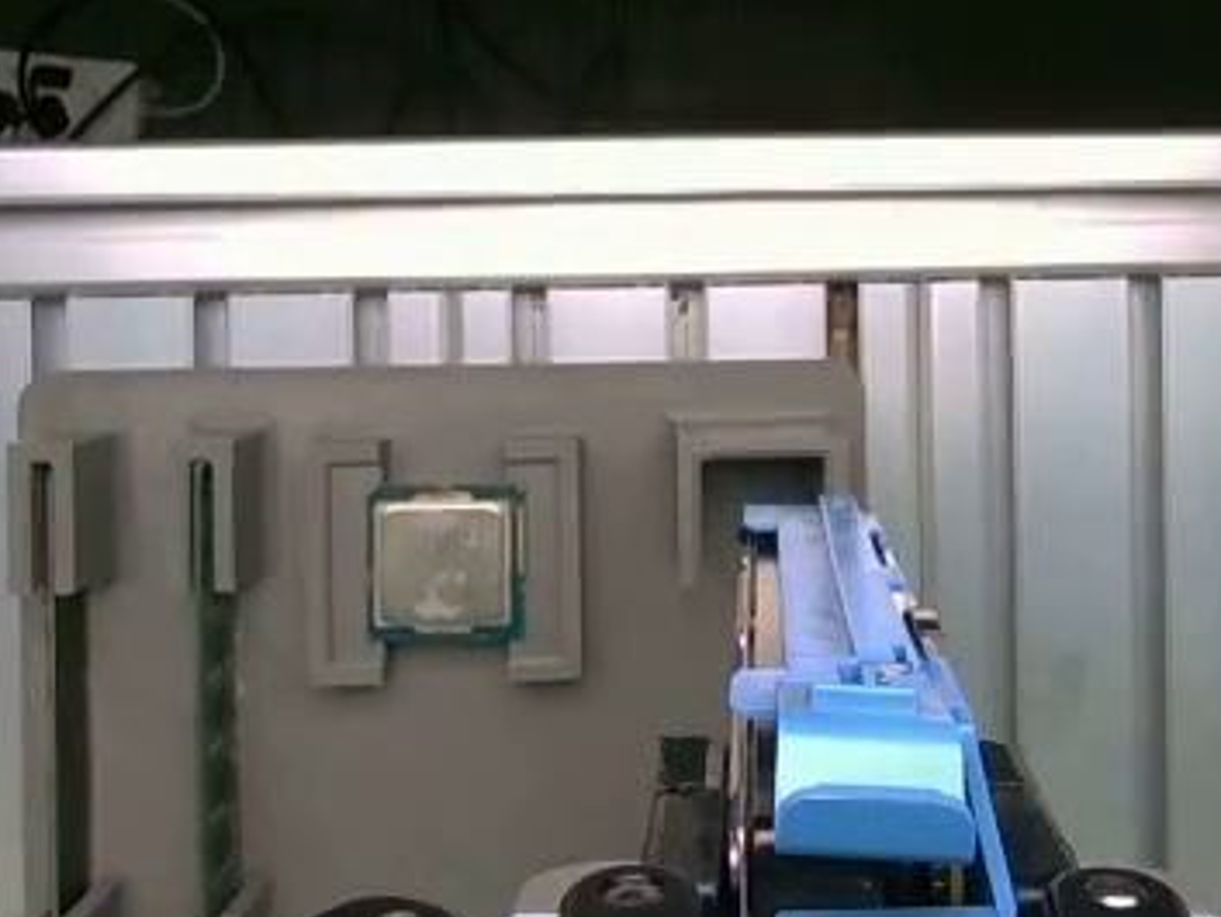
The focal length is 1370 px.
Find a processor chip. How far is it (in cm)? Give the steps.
Pixel: (447, 541)
Opposite edges: (371, 565), (520, 565)
Apparent size = 520 - 371 = 149 px
Real size ≈ 3.5 cm
Depth = focal length * real size / apparent size = 1370 * 3.5 / 149 = 32.2 cm
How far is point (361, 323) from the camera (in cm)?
34.4
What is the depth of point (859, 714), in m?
0.139
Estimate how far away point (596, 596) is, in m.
0.338
